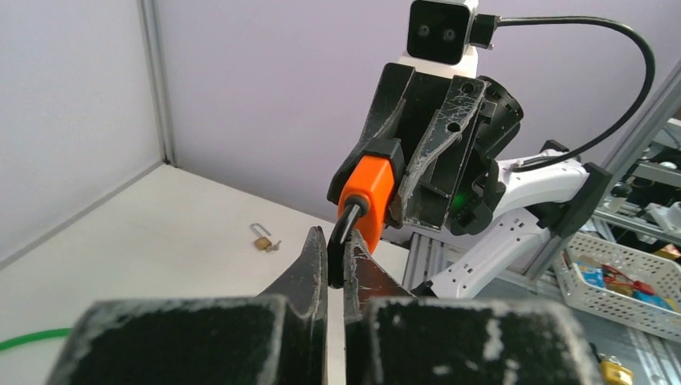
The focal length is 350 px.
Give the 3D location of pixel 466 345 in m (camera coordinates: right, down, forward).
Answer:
(0.012, 0.014, 0.032)

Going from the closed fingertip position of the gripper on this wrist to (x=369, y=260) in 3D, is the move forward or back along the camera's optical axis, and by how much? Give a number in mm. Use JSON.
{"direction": "back", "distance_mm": 45}

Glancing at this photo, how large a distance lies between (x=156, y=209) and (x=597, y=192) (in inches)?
33.49

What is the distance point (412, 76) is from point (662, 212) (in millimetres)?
1290

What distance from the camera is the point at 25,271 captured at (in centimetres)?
62.6

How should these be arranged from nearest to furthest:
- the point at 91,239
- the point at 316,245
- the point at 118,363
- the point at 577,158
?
the point at 118,363
the point at 316,245
the point at 577,158
the point at 91,239

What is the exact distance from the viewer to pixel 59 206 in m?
0.720

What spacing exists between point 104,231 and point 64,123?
23.0cm

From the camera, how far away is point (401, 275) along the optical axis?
778 mm

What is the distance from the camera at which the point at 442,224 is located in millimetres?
218

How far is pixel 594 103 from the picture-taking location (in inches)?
24.29

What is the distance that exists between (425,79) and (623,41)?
1.796 feet

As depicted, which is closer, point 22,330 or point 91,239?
point 22,330

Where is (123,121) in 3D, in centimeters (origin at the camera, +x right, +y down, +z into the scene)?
(-51.6, -17.2, 80.7)

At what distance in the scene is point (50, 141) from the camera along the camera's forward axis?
0.657 metres

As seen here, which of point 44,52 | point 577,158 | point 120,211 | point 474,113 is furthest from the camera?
point 120,211

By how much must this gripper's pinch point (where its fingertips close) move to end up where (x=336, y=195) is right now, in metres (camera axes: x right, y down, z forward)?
(-0.001, -0.017, 0.013)

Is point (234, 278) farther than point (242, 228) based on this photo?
No

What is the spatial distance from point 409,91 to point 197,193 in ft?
2.521

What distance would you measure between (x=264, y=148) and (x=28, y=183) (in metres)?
0.472

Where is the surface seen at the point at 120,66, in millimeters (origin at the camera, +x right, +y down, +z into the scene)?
(-487, -282, 753)

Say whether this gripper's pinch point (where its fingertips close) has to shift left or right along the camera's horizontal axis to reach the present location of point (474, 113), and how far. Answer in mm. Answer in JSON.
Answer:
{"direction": "right", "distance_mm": 81}

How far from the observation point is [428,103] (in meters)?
0.226

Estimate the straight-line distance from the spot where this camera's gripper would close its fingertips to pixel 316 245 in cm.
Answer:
3.2

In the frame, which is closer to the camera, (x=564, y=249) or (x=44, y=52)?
(x=44, y=52)

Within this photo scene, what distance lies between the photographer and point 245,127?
2.860 ft

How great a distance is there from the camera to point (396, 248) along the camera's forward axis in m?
0.843
